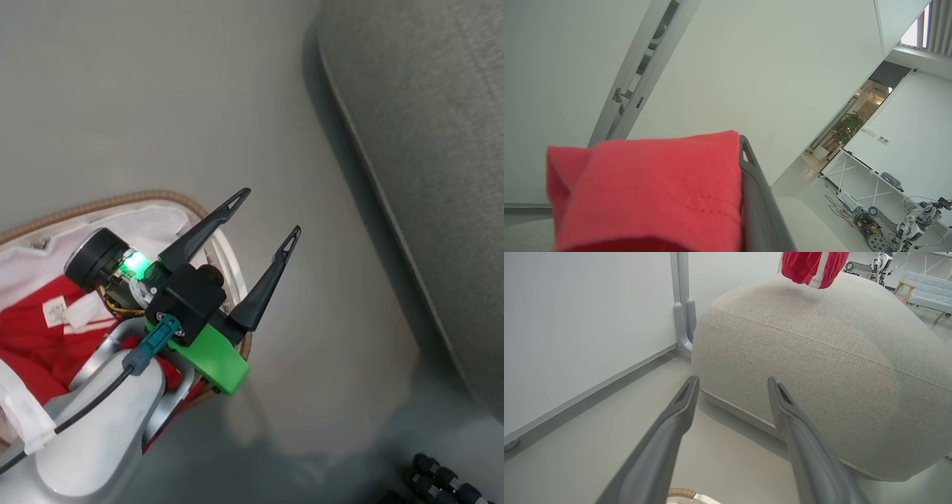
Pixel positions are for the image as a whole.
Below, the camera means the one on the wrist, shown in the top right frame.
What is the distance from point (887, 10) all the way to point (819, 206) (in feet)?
7.544

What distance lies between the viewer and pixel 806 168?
3.389m

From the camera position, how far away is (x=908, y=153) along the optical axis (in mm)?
2484

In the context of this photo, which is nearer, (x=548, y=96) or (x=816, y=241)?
(x=548, y=96)

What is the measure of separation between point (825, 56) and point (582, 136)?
886 mm

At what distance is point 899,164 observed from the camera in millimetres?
2531

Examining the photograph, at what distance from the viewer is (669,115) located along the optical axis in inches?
20.65

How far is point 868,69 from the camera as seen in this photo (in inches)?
36.62

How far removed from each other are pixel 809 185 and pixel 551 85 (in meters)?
3.042

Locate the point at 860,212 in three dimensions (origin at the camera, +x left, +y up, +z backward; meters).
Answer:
(-1.927, -1.261, -2.427)

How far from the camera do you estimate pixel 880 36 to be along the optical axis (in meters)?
0.811

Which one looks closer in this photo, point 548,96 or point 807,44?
point 548,96

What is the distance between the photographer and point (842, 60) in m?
0.771

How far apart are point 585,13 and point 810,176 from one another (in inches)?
137.61

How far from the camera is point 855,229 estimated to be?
223.0 centimetres

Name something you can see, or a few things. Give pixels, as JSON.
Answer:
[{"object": "red garment", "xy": [650, 189]}]

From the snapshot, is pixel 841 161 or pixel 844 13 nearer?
pixel 844 13

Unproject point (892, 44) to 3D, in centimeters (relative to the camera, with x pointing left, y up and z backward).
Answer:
(-89.6, 44.1, -88.8)
